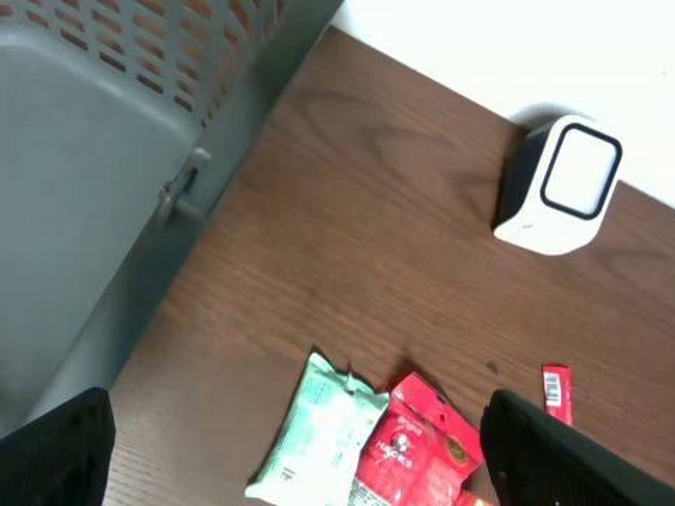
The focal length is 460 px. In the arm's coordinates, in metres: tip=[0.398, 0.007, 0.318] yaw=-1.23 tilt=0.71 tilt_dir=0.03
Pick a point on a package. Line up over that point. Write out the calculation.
Package: pixel (305, 477)
Where the gripper would land: (199, 366)
Offset right in the picture ~ 0.090 m
Offset up in the picture ~ -0.090 m
Picture right, in the arm's axes = (cos(yaw), sin(yaw)) = (cos(-1.23), sin(-1.23)) = (0.334, -0.942)
Picture up, in the arm's axes = (-sin(yaw), cos(yaw)) = (0.942, 0.334)
Move = offset right * picture right + offset up * picture up = 0.090 * (0.334, -0.942) + (-0.090) * (0.942, 0.334) = (-0.055, -0.115) m
Goal = tip + move = (0.398, 0.007) + (-0.055, -0.115) = (0.343, -0.108) m
Distance to move = sqrt((-0.055)**2 + (-0.115)**2) = 0.127 m
Lined up before moving (within 0.02 m)? 0.127 >= 0.02, so no
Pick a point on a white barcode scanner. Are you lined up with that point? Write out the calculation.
White barcode scanner: pixel (561, 176)
Where the gripper would land: (199, 366)
Offset right in the picture ~ 0.334 m
Offset up in the picture ~ 0.182 m
Picture right, in the arm's axes = (cos(yaw), sin(yaw)) = (cos(-1.23), sin(-1.23)) = (0.334, -0.942)
Picture up, in the arm's axes = (-sin(yaw), cos(yaw)) = (0.942, 0.334)
Move = offset right * picture right + offset up * picture up = 0.334 * (0.334, -0.942) + 0.182 * (0.942, 0.334) = (0.283, -0.254) m
Goal = tip + move = (0.398, 0.007) + (0.283, -0.254) = (0.681, -0.247) m
Distance to move = sqrt(0.283**2 + (-0.254)**2) = 0.380 m
Lined up (within 0.02 m)? 0.380 >= 0.02, so no
